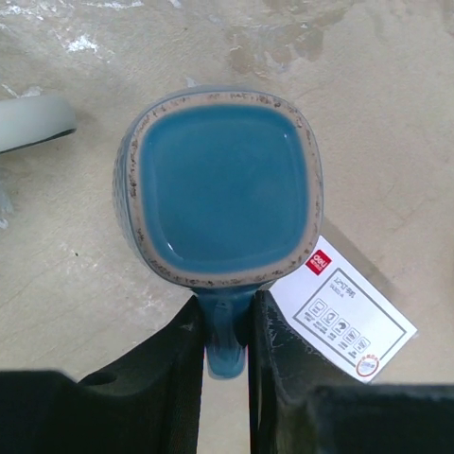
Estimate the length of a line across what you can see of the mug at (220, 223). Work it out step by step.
True size ≈ 5.5 cm
Endpoints: (150, 268), (319, 161)
Size in pixels = √((319 - 150)² + (268 - 161)²) = 200 px
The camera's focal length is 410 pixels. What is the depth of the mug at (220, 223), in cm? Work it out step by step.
Depth = focal length · true size / size in pixels = 410 · 5.5 / 200 = 11.3 cm
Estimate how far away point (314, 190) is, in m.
0.116
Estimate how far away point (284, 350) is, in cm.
9.2
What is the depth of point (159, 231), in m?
0.101
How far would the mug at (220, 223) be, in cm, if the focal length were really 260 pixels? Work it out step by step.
Depth = focal length · true size / size in pixels = 260 · 5.5 / 200 = 7.2 cm
